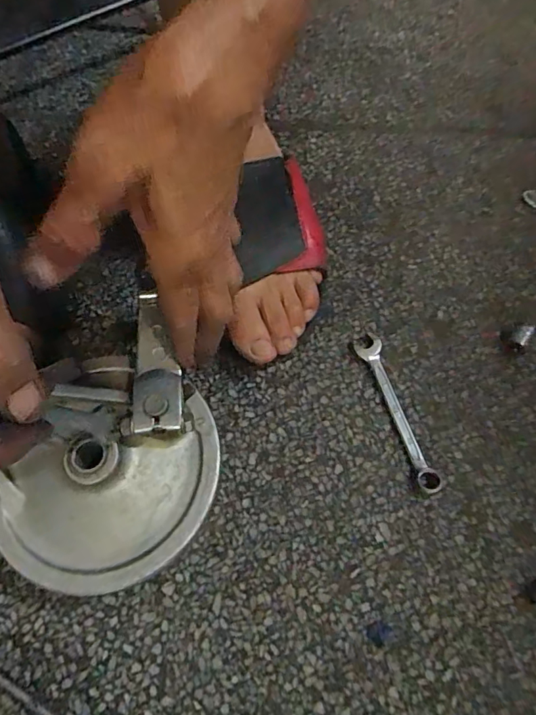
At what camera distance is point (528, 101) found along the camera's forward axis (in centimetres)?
45.8

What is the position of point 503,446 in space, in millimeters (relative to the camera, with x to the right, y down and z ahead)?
(160, 60, 316)

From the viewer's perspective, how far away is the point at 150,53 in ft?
0.49

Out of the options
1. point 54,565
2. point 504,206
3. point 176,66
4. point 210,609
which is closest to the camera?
point 176,66

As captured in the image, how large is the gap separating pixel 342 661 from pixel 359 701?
0.069ft

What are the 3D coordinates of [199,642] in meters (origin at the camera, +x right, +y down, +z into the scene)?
(-0.040, 0.166, 0.270)

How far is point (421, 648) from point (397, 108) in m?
0.44

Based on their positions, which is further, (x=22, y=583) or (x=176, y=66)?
(x=22, y=583)

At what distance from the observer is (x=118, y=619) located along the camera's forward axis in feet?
0.90

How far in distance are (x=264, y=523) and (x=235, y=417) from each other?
0.07 meters

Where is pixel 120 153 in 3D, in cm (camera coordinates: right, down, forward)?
(-5.0, -7.0, 15.9)

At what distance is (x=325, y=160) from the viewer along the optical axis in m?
0.41

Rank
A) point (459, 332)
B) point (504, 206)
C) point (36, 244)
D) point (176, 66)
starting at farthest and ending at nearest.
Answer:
1. point (504, 206)
2. point (459, 332)
3. point (36, 244)
4. point (176, 66)

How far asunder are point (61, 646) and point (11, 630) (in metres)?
0.03

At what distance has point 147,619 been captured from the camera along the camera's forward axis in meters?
0.28

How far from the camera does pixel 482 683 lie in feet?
0.86

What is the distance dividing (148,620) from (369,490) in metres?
0.16

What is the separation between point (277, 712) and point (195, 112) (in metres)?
0.30

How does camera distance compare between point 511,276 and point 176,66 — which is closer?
point 176,66

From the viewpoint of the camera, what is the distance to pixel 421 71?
0.47 metres

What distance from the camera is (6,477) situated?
0.853ft

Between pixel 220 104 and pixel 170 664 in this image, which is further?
pixel 170 664

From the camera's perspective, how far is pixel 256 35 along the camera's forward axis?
0.16 meters
